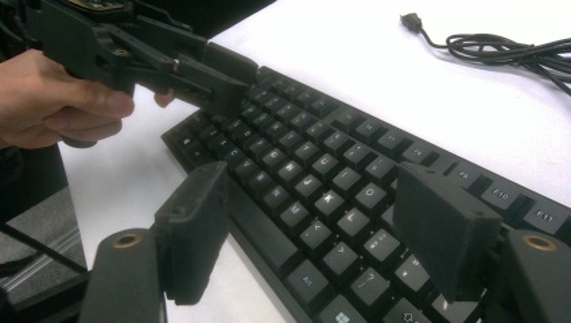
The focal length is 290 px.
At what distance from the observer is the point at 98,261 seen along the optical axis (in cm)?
5.9

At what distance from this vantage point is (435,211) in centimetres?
7.8

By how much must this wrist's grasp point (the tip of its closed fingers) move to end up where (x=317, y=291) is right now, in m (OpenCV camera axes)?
(0.007, 0.056, 0.027)

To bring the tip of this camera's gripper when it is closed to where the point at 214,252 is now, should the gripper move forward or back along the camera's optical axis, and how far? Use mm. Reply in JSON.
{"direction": "back", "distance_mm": 28}

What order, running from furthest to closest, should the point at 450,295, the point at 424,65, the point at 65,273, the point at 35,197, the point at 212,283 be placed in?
the point at 35,197
the point at 65,273
the point at 424,65
the point at 212,283
the point at 450,295

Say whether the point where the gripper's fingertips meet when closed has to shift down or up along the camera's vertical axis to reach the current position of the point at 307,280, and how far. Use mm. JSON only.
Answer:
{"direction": "down", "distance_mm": 53}

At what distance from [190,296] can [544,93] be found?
265mm

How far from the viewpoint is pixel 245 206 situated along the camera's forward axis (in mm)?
189

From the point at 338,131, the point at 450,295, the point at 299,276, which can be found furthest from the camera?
the point at 338,131

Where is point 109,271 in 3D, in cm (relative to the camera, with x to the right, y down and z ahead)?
(-3.4, 2.1, 5.6)

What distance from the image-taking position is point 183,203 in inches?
2.90

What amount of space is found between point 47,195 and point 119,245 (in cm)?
144.3

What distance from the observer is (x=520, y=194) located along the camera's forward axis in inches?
5.62

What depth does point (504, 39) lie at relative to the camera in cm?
24.3

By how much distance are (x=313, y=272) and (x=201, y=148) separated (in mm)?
142

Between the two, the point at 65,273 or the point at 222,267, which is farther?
the point at 65,273

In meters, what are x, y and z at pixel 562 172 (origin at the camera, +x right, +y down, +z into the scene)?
(0.160, 0.007, 0.168)

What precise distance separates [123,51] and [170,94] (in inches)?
1.27

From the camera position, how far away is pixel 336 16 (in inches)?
15.39

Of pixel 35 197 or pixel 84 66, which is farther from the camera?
pixel 35 197

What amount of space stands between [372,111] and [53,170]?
1.314 meters

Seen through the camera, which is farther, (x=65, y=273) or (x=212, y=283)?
(x=65, y=273)

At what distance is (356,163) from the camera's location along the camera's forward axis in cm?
18.3

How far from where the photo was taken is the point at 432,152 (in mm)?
174

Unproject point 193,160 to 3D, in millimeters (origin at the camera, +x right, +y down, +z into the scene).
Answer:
(-74, 0, 235)

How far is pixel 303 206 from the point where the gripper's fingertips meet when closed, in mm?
72

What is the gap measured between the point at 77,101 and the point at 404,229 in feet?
0.691
